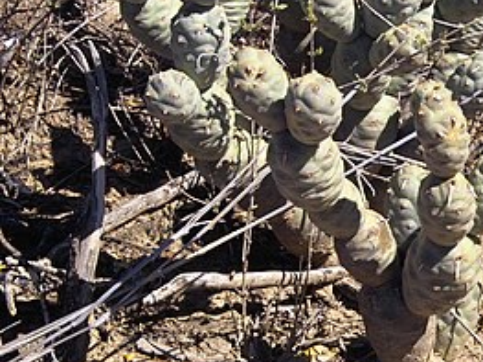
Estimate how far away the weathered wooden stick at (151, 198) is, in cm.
374.2
